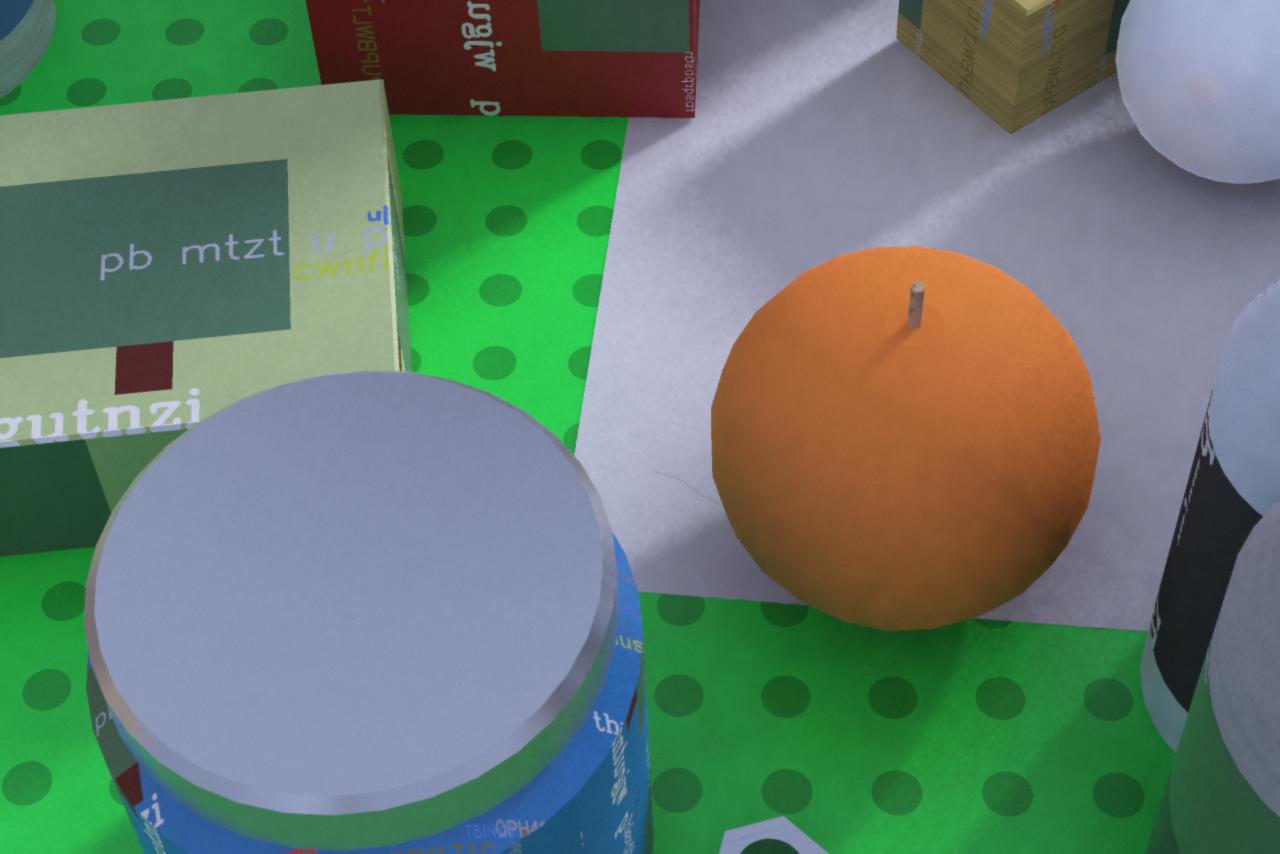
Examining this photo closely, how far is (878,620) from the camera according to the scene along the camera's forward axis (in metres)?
0.436

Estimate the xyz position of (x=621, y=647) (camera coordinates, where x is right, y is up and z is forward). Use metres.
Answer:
(-0.003, -0.035, 0.369)

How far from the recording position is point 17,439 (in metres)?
0.451

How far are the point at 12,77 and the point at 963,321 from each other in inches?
10.15

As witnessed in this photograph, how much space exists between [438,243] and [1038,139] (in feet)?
0.461

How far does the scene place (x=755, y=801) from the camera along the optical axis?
17.35 inches

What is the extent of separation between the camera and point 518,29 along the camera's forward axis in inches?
20.81

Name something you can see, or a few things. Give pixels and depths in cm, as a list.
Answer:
- jar (369,633): 35.2 cm

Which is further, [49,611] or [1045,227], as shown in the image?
[1045,227]

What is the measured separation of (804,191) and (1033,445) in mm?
134

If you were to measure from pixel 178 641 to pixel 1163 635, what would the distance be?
18.4 centimetres

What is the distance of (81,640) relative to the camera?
1.532 feet

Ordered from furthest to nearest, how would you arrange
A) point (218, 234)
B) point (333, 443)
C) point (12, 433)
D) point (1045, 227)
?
point (1045, 227) → point (218, 234) → point (12, 433) → point (333, 443)

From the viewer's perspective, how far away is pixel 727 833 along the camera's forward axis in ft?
1.396

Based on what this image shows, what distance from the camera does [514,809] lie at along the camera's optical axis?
352 mm

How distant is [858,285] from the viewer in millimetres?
430

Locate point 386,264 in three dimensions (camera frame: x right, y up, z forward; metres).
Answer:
(-0.051, 0.033, 0.475)

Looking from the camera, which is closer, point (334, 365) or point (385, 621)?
point (385, 621)
